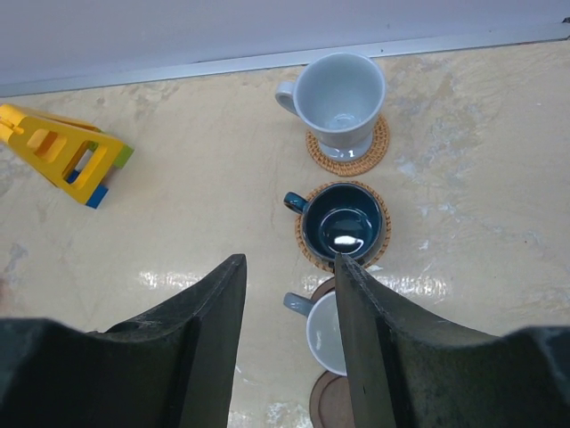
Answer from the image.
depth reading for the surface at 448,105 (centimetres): 41.2
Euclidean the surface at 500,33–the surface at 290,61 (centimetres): 26.7
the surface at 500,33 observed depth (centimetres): 43.6
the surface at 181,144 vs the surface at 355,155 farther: surface at 181,144
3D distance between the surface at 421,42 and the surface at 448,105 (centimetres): 10.3
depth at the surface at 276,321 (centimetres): 39.3
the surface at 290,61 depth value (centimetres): 47.5
